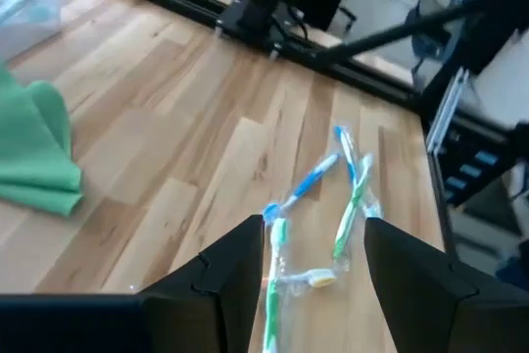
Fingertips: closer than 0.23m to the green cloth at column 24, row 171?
no
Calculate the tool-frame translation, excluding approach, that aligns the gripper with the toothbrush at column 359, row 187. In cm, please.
9.2cm right, 10.5cm down
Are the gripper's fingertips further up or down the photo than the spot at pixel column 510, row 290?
up
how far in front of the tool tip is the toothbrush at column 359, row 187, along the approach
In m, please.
0.311m
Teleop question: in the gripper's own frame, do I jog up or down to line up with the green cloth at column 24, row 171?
down
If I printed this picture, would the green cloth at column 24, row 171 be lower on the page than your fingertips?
no
